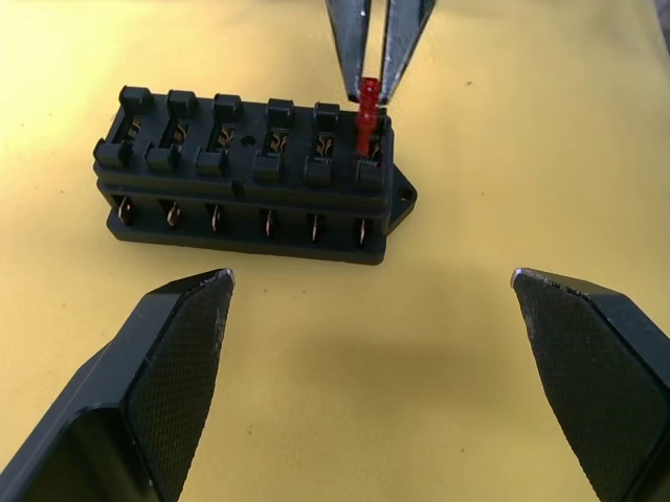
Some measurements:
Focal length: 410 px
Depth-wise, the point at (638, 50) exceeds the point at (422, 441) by 9.1 cm.
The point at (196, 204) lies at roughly 13.6 cm from the camera.
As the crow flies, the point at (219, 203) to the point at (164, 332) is 7.4 cm.
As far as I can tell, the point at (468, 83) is 19.0 cm from the camera.
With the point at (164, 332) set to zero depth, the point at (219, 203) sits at 6.7 cm.
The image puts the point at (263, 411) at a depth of 12.4 cm.
